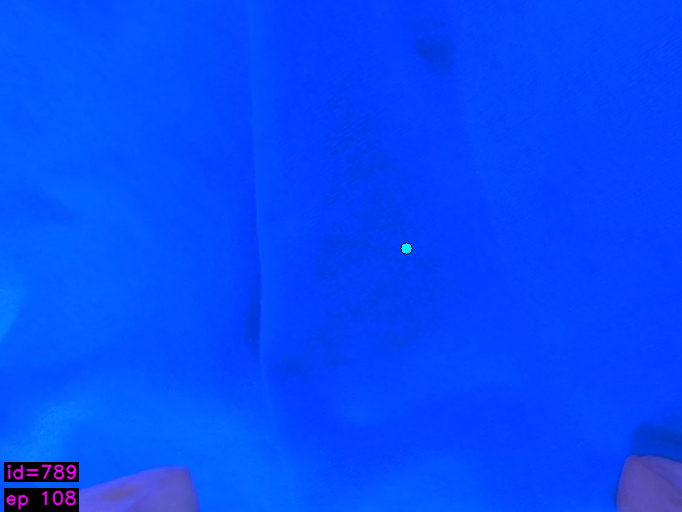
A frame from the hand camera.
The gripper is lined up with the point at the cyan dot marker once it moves 0.0 cm to the left and 4.0 cm up.
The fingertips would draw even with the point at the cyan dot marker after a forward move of 2.4 cm.
